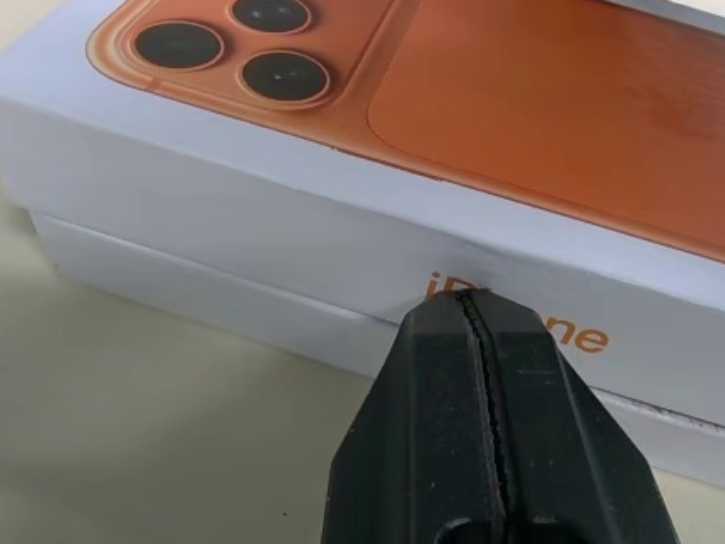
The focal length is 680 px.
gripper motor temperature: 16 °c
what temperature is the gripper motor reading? 16 °c
Distance from camera to the white box @ 214,287: does it exceed 2.5 in? Write 1 for yes and 0 for no. 1
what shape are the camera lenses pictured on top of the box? they're round, like dark circles with a ring around each one.
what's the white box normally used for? packaging a phone
Point 604,48 is how far from the white box @ 214,287? 3.4 in.
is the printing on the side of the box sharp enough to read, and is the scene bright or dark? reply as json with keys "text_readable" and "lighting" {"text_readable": true, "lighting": "bright"}
What distance is there between point 592,302 and point 352,19? 2.7 in.
